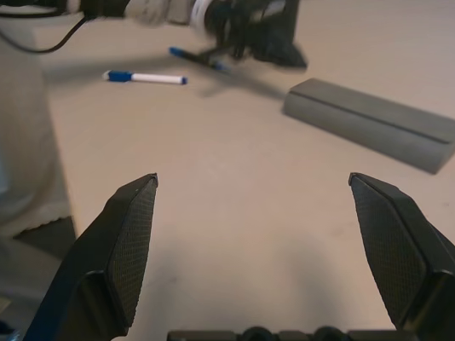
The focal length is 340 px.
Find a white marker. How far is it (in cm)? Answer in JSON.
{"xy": [145, 78], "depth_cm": 44.2}
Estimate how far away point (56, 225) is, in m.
1.116
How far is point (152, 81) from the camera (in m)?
0.442
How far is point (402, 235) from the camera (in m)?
0.090
